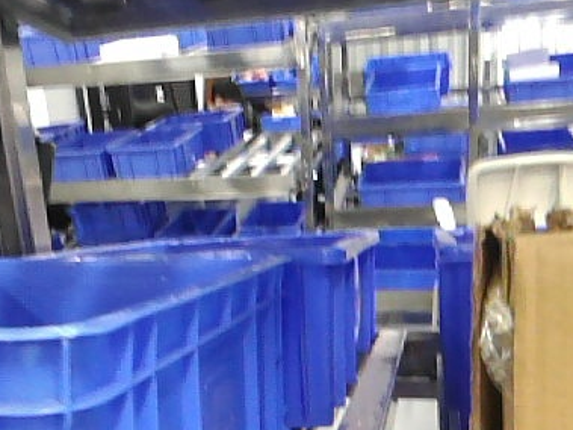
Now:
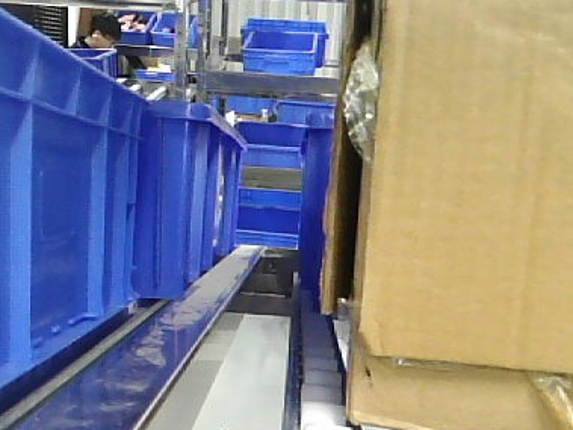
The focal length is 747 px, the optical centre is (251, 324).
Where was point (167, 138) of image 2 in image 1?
[306, 283]
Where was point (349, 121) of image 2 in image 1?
[486, 358]
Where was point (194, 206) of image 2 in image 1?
[336, 336]
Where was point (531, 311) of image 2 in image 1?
out of view
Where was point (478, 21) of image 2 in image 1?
out of view
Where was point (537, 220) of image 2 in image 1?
out of view
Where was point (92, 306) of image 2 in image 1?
out of view
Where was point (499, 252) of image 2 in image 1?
out of view
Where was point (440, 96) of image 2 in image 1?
out of view
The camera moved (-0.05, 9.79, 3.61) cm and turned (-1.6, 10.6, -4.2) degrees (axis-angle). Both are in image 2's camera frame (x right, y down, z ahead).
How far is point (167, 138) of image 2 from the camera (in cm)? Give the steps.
Same point in image 1: (306, 283)
Lens distortion: small
Corrected for the turn = (306, 283) rotated by (1.6, -10.6, 4.2) degrees = (171, 261)
Shift in y = 261 - 138 = 123 px
Pixels from centre = 261 - 324 = -63 px
Depth = (focal length * move down - pixels from centre * move ahead) / shift = (747 * 9.79 - (-63) * 3.61) / 123 = (7313.13 - (-227.43)) / 123 = 7540.56 / 123 = 61.3 cm
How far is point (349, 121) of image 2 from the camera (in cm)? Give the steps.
Same point in image 1: (486, 358)
Lens distortion: small
Corrected for the turn = (486, 358) rotated by (1.6, -10.6, 4.2) degrees = (339, 348)
Shift in y = 348 - 121 = 227 px
Pixels from centre = 348 - 324 = 24 px
Depth = (focal length * move down - pixels from centre * move ahead) / shift = (747 * 9.79 - 24 * 3.61) / 227 = (7313.13 - 86.64) / 227 = 7226.49 / 227 = 31.8 cm
